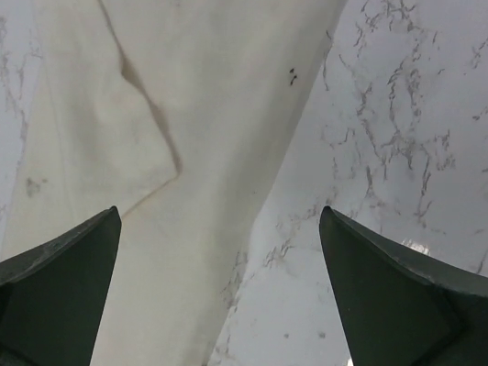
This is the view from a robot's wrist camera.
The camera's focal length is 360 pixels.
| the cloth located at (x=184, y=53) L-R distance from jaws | Left 23 mm. |
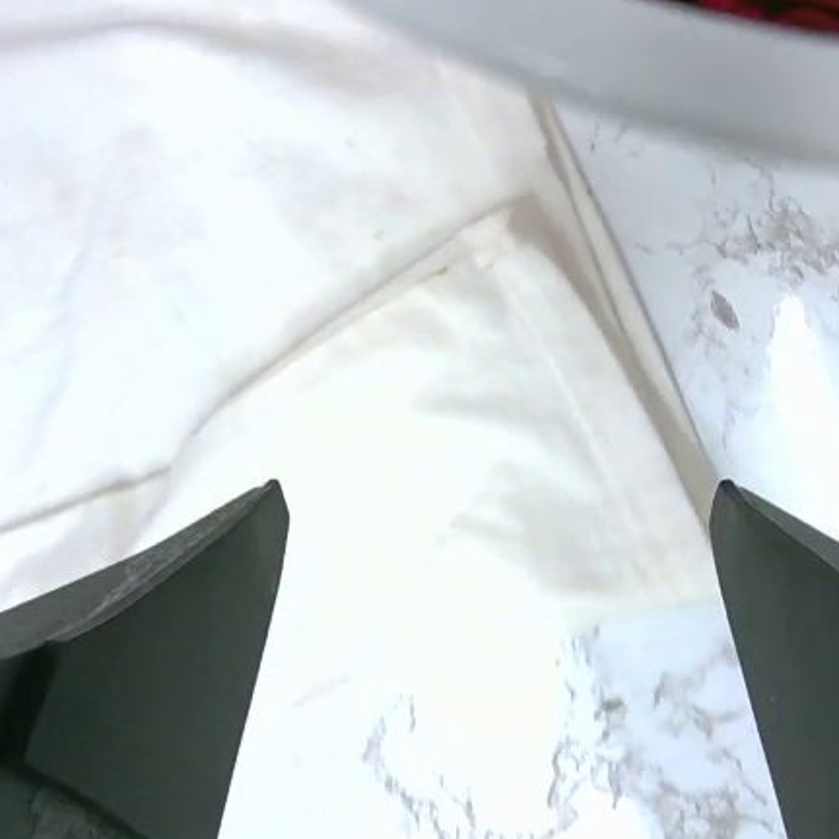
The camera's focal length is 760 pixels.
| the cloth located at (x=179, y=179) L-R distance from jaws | Left 111 mm. |
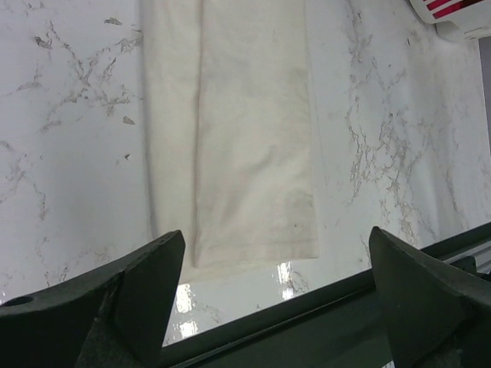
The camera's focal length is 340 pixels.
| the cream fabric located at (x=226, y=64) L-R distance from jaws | Left 54 mm. |
